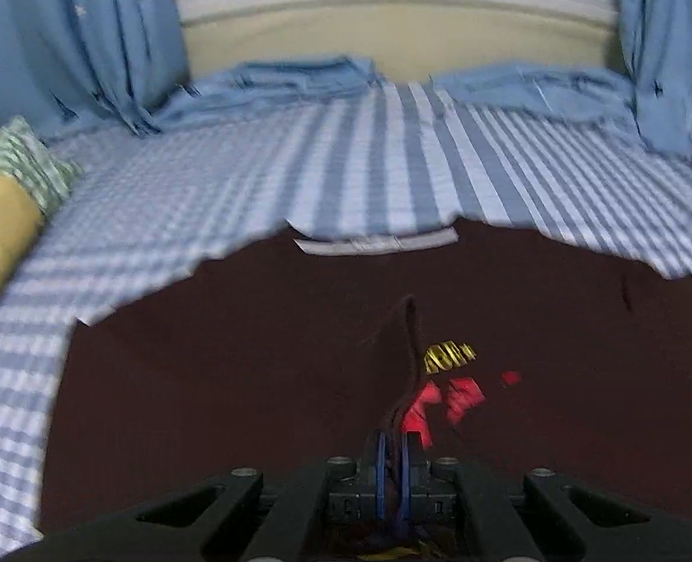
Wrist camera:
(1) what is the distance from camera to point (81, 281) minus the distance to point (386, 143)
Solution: -22 centimetres
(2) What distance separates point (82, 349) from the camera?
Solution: 38 centimetres
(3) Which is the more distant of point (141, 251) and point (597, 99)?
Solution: Point (597, 99)
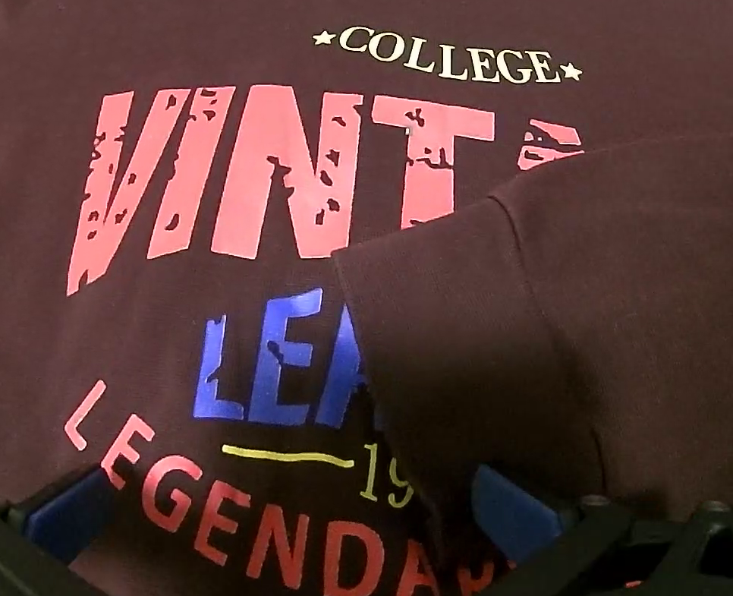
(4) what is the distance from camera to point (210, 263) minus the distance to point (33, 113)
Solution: -4 centimetres
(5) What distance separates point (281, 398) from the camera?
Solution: 16 centimetres
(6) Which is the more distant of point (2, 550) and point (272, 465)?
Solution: Point (272, 465)
